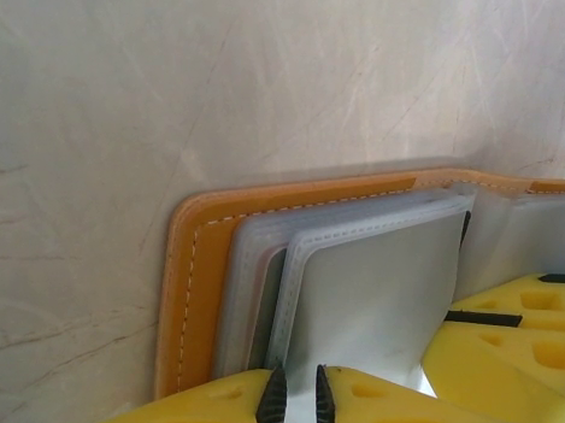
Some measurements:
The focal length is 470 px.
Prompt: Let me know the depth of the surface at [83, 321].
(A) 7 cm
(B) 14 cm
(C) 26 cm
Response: (A) 7 cm

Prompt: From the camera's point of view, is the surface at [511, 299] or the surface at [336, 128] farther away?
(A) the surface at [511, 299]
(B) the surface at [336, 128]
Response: (A) the surface at [511, 299]

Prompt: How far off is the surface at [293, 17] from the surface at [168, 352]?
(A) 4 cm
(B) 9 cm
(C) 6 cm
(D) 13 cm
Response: (C) 6 cm

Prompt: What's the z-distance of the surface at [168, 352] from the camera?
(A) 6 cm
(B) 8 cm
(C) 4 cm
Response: (B) 8 cm

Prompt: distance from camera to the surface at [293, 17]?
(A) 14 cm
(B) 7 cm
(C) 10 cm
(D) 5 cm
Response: (B) 7 cm

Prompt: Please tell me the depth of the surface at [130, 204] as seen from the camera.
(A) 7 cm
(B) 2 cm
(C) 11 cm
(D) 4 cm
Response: (A) 7 cm

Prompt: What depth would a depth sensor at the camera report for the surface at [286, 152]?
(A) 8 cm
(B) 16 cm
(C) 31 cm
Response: (A) 8 cm

